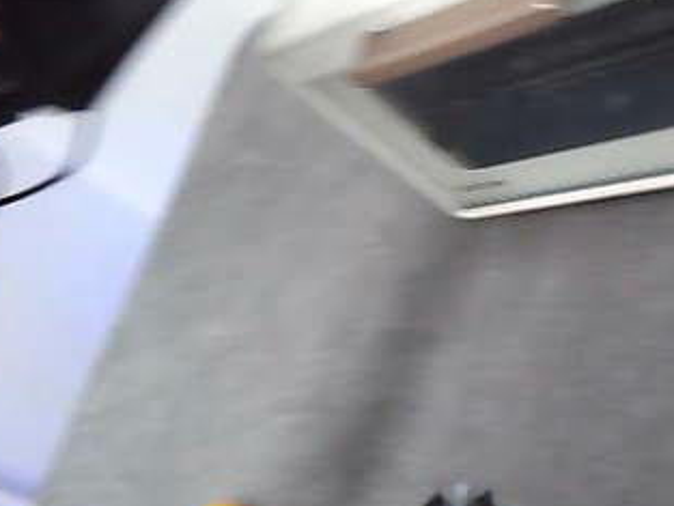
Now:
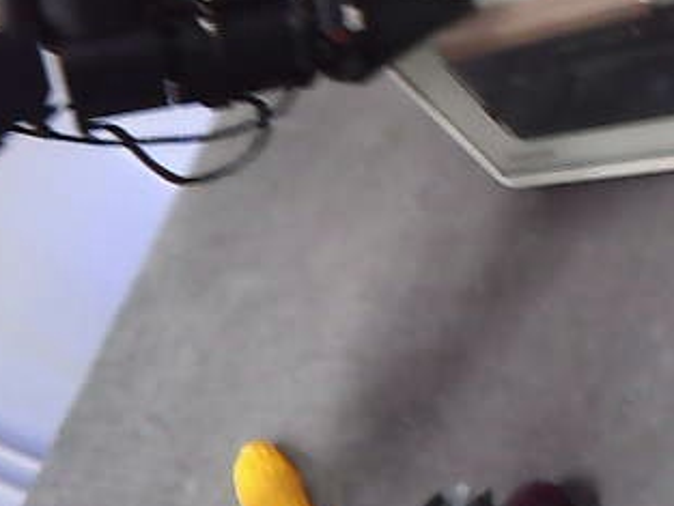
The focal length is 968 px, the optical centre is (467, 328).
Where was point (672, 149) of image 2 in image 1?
[632, 173]
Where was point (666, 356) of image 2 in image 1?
[635, 404]
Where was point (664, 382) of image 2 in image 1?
[633, 433]
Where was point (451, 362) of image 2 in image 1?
[415, 413]
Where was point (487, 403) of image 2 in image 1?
[452, 459]
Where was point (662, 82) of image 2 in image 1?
[608, 104]
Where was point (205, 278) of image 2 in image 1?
[177, 325]
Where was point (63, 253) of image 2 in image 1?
[60, 295]
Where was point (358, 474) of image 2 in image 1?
out of view
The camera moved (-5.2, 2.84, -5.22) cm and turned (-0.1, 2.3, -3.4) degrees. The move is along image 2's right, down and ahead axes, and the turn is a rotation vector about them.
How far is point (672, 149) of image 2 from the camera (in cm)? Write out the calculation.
Match in image 1: (632, 173)
Lens distortion: small
With the camera's turn undone = (632, 173) rotated by (0.1, -2.3, 3.4) degrees = (601, 181)
Parallax in x = 601 - 672 = -71 px
Pixels from centre = 601 - 467 = 134 px
Depth = (focal length * move right - pixels from centre * move ahead) / parallax = (968 * (-5.2) - 134 * (-5.22)) / (-71) = (-5033.6 - (-699.48)) / (-71) = -4334.12 / (-71) = 61.0 cm
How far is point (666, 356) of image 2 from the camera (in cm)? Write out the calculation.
Match in image 1: (635, 404)
Lens distortion: small
With the camera's turn undone = (635, 404) rotated by (0.1, -2.3, 3.4) degrees = (591, 410)
Parallax in x = 591 - 666 = -75 px
Pixels from centre = 591 - 467 = 124 px
Depth = (focal length * move right - pixels from centre * move ahead) / parallax = (968 * (-5.2) - 124 * (-5.22)) / (-75) = (-5033.6 - (-647.28)) / (-75) = -4386.32 / (-75) = 58.5 cm
